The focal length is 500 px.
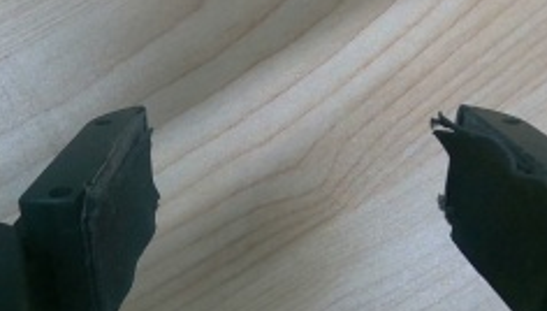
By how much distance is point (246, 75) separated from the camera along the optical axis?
0.476ft

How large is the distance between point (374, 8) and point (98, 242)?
11.1 cm

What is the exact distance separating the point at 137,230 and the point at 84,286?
0.021 metres

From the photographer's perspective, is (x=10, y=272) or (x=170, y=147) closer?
(x=10, y=272)

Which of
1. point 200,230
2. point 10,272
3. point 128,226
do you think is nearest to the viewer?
point 10,272

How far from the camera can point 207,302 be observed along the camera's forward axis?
0.441 feet

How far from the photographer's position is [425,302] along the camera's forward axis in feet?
0.460

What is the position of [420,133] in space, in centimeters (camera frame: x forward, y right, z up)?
(14.8, 4.3, 0.6)

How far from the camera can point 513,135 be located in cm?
9.2

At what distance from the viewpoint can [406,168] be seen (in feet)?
0.478

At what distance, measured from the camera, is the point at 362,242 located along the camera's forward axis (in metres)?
0.141

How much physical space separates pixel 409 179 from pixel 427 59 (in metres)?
0.037

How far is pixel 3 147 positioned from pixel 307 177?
0.274ft

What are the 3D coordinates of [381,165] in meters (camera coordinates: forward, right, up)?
(0.145, 0.031, -0.003)

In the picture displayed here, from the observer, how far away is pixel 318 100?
0.146 m

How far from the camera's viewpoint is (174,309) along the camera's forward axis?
133 millimetres

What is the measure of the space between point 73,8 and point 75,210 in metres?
0.091

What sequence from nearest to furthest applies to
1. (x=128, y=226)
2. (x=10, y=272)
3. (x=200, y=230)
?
(x=10, y=272), (x=128, y=226), (x=200, y=230)

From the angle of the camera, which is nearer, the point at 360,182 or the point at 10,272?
the point at 10,272

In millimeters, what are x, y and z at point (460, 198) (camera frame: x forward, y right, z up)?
(104, 38, -9)

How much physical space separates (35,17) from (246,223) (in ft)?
0.274

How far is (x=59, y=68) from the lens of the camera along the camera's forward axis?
14.0cm

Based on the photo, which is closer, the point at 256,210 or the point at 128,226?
the point at 128,226
